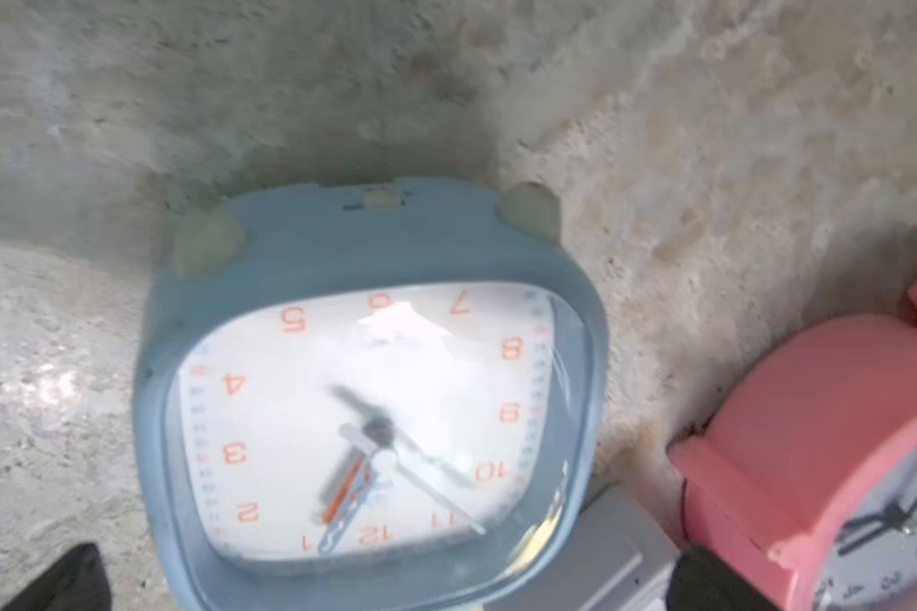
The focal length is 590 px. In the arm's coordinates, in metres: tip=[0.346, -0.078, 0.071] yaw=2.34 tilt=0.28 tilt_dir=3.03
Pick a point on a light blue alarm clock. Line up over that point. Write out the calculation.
Light blue alarm clock: pixel (373, 357)
Spot straight below the gripper: (361, 460)
Gap right in the picture: about 0.002 m
Gap up in the picture: about 0.023 m
Picture right, in the arm's axes = (cos(yaw), sin(yaw)) = (cos(2.34), sin(2.34)) = (-0.696, 0.718)
Picture up, in the arm's axes = (-sin(yaw), cos(yaw)) = (-0.718, -0.696)
Move = gap right * picture right + gap up * picture up = 0.002 * (-0.696, 0.718) + 0.023 * (-0.718, -0.696) = (-0.018, -0.015) m
Goal = tip + move = (0.346, -0.078) + (-0.018, -0.015) = (0.328, -0.093) m
Length of the move = sqrt((-0.018)^2 + (-0.015)^2) = 0.023 m
Lined up before the move (within 0.02 m)? 0.023 >= 0.02, so no
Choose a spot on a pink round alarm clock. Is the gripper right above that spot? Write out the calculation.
Pink round alarm clock: pixel (808, 498)
Spot straight below the gripper: (361, 460)
Gap right in the picture: about 0.126 m
Gap up in the picture: about -0.037 m
Picture right, in the arm's axes = (cos(yaw), sin(yaw)) = (cos(2.34), sin(2.34)) = (-0.696, 0.718)
Picture up, in the arm's axes = (-sin(yaw), cos(yaw)) = (-0.718, -0.696)
Move = gap right * picture right + gap up * picture up = 0.126 * (-0.696, 0.718) + (-0.037) * (-0.718, -0.696) = (-0.061, 0.116) m
Goal = tip + move = (0.346, -0.078) + (-0.061, 0.116) = (0.285, 0.038) m
Length of the move = sqrt((-0.061)^2 + 0.116^2) = 0.131 m
Lined up (within 0.02 m)? 0.131 >= 0.02, so no
